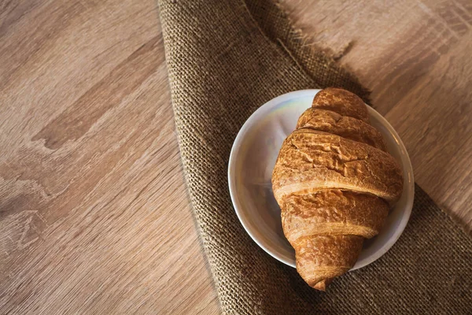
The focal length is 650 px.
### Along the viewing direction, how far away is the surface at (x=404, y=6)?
58.3 cm.

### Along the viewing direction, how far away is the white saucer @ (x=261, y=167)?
54.0 cm.

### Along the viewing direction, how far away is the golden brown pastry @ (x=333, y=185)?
47.0 cm.

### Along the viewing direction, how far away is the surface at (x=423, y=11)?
58.1 cm.

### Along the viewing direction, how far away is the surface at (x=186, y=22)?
56.2 cm.

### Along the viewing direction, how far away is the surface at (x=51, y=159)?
55.6 cm.

